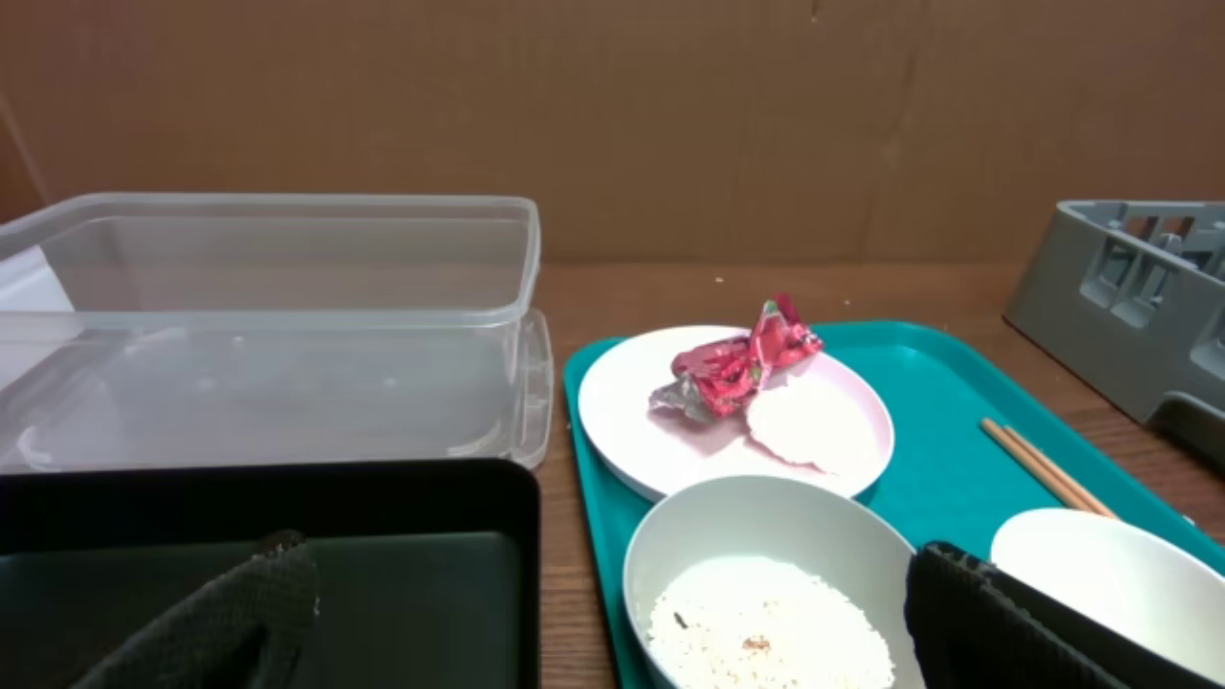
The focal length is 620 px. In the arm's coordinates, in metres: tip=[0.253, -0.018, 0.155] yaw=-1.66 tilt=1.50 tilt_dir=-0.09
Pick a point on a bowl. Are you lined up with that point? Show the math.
Bowl: at (778, 586)
Where the gripper would land if it went straight down: below the picture
Offset right in the picture ≈ 0.081 m
Offset up in the picture ≈ 0.118 m
Picture right, in the arm's axes = (cos(yaw), sin(yaw)) = (cos(-1.66), sin(-1.66)) = (-0.089, -0.996)
Picture up, in the arm's axes = (-sin(yaw), cos(yaw)) = (0.996, -0.089)
Move = offset right * picture right + offset up * picture up = 0.081 * (-0.089, -0.996) + 0.118 * (0.996, -0.089) = (0.110, -0.091) m
Goal = tip + move = (0.253, -0.018) + (0.110, -0.091) = (0.363, -0.109) m
Distance to move = sqrt(0.110^2 + (-0.091)^2) = 0.143 m
Lined up (within 0.02 m)? 0.143 >= 0.02, so no
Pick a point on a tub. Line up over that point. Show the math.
Tub: at (268, 328)
Where the gripper would land if it went straight down: below the picture
Offset right in the picture ≈ -0.156 m
Offset up in the picture ≈ 0.187 m
Picture right, in the arm's axes = (cos(yaw), sin(yaw)) = (cos(-1.66), sin(-1.66)) = (-0.089, -0.996)
Picture up, in the arm's axes = (-sin(yaw), cos(yaw)) = (0.996, -0.089)
Move = offset right * picture right + offset up * picture up = -0.156 * (-0.089, -0.996) + 0.187 * (0.996, -0.089) = (0.200, 0.139) m
Goal = tip + move = (0.253, -0.018) + (0.200, 0.139) = (0.453, 0.121) m
Distance to move = sqrt(0.200^2 + 0.139^2) = 0.244 m
Already lined up (within 0.02 m)? 0.244 >= 0.02, so no
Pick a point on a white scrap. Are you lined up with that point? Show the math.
White scrap: at (804, 425)
Where the gripper would land if it went straight down: below the picture
Offset right in the picture ≈ 0.127 m
Offset up in the picture ≈ 0.246 m
Picture right, in the arm's axes = (cos(yaw), sin(yaw)) = (cos(-1.66), sin(-1.66)) = (-0.089, -0.996)
Picture up, in the arm's axes = (-sin(yaw), cos(yaw)) = (0.996, -0.089)
Move = offset right * picture right + offset up * picture up = 0.127 * (-0.089, -0.996) + 0.246 * (0.996, -0.089) = (0.234, -0.148) m
Goal = tip + move = (0.253, -0.018) + (0.234, -0.148) = (0.487, -0.166) m
Distance to move = sqrt(0.234^2 + (-0.148)^2) = 0.277 m
Lined up (within 0.02 m)? 0.277 >= 0.02, so no
